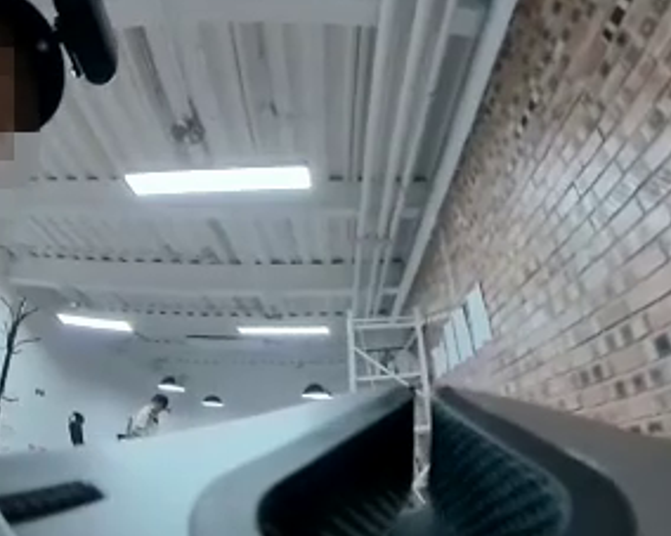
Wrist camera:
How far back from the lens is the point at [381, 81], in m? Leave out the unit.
1.68

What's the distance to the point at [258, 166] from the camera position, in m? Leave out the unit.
2.15

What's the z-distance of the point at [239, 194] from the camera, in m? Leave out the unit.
3.09

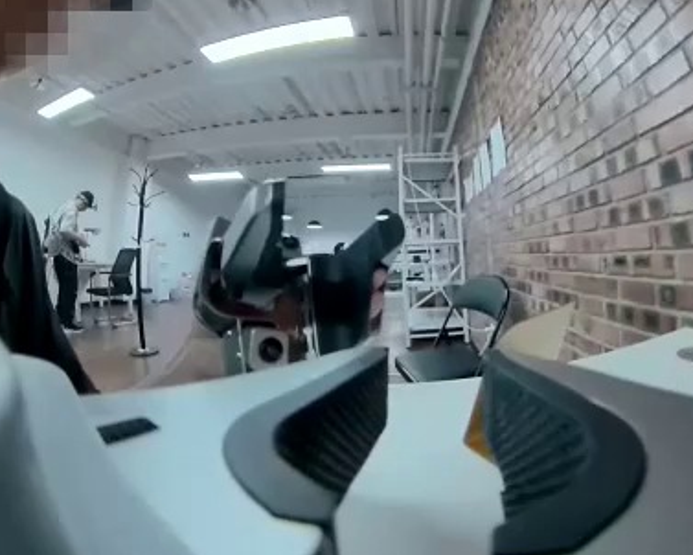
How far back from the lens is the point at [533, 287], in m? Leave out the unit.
0.98

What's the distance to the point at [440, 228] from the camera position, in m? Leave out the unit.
3.03

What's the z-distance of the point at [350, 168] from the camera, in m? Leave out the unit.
4.49

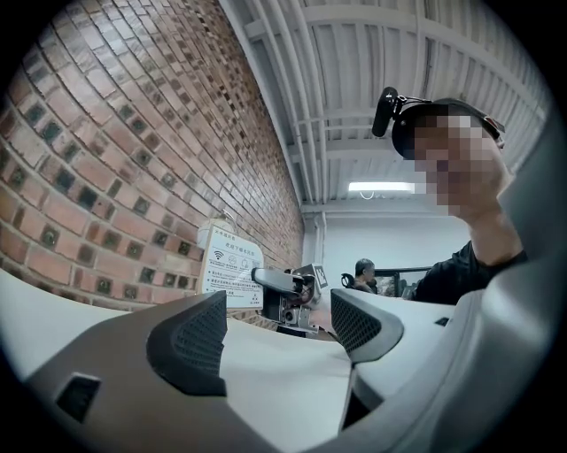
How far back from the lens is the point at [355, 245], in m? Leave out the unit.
2.99

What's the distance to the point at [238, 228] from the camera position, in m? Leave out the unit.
0.76

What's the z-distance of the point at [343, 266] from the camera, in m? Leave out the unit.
2.86

